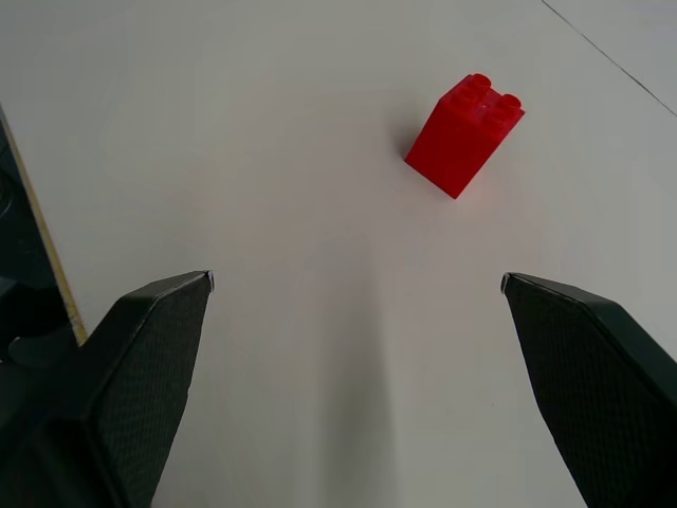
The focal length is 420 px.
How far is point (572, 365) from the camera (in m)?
0.07
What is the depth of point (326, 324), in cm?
15.1
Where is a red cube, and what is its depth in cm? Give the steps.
Pixel: (463, 133)
Endpoints: (434, 108), (491, 154)
Size in the image = √((491 − 434)² + (154 − 108)²) = 73 px
Actual size ≈ 3.2 cm
Distance = focal length × actual size ÷ size in the image = 420 × 3.2 ÷ 73 = 18.4 cm
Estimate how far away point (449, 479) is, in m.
0.13
